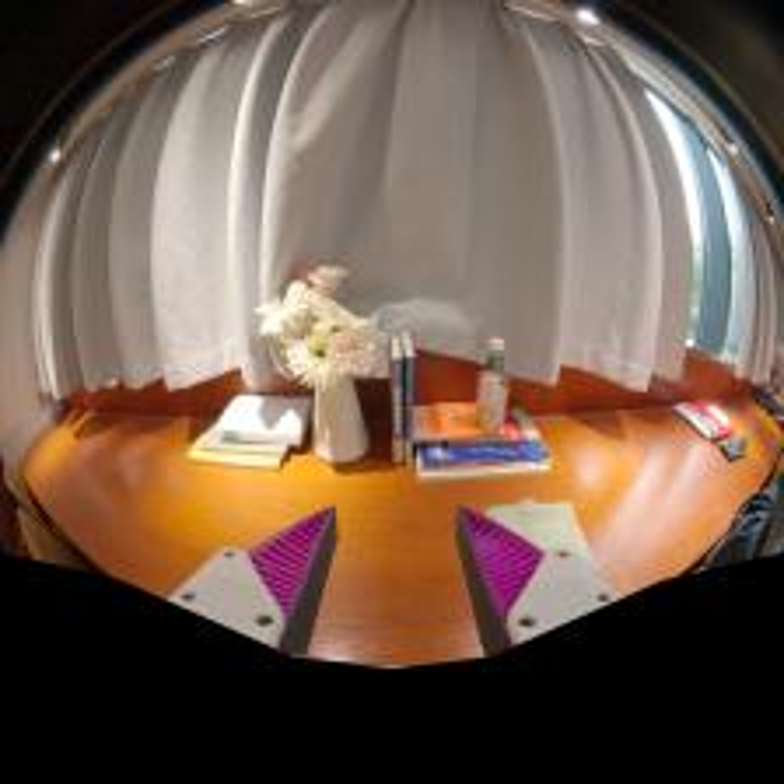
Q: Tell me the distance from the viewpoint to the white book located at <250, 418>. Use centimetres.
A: about 69.1 centimeters
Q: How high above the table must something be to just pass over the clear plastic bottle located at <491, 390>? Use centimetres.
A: about 24.7 centimeters
